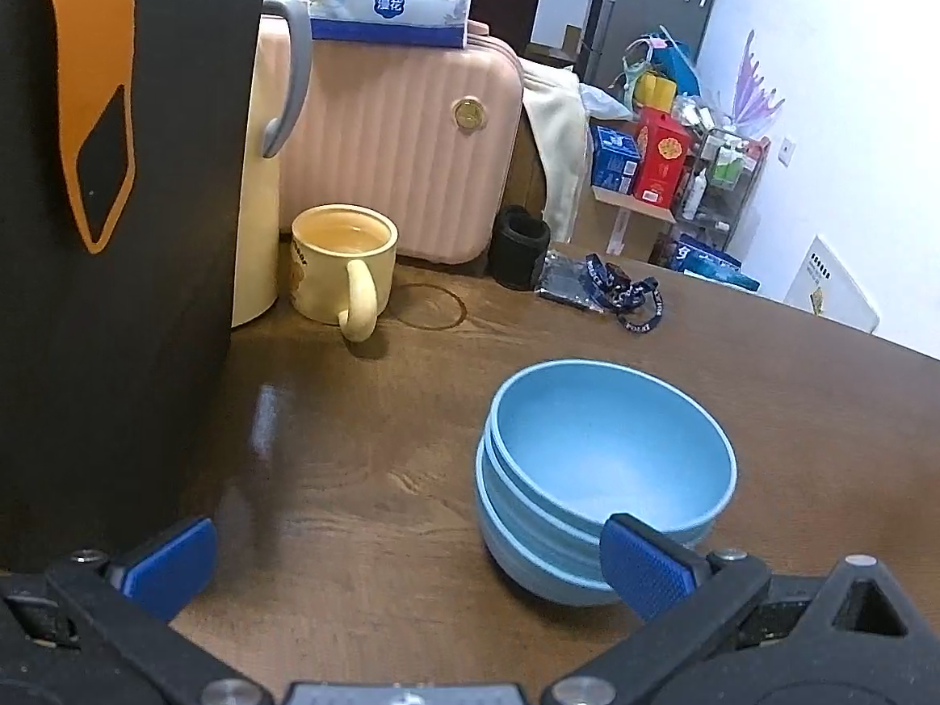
Which horizontal direction does the light blue bowl @ x=589, y=438 take toward the yellow mug @ x=333, y=278 in this image, right or left?
Answer:
Left.
Moving the yellow mug @ x=333, y=278 toward the light blue bowl @ x=589, y=438: up or down, as seen in the picture?
Answer:
Down.
Taking the light blue bowl @ x=589, y=438 as the fixed target, in which direction, right or left, must the yellow kettle @ x=266, y=132 travel within the frame?
Answer:
Right.
width of the yellow mug @ x=333, y=278 less than 0.04 m? Write 1 for yes and 0 for no.
Answer:
0
